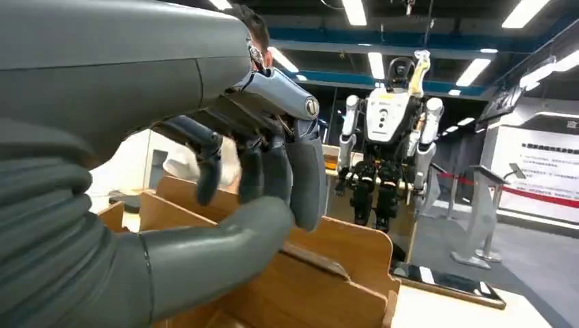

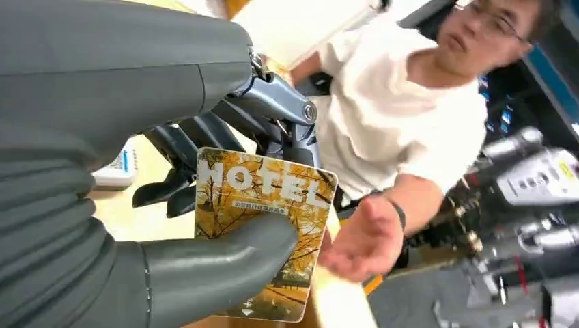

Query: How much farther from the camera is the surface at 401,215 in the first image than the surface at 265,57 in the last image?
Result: 1.71m.
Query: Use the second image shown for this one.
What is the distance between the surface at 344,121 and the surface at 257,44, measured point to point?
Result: Around 0.39m.
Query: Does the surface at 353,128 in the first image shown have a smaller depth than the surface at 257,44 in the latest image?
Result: Nope.
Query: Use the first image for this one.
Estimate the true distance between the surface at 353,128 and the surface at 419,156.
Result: Around 0.54m.
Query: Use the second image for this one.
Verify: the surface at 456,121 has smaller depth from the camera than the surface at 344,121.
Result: Yep.
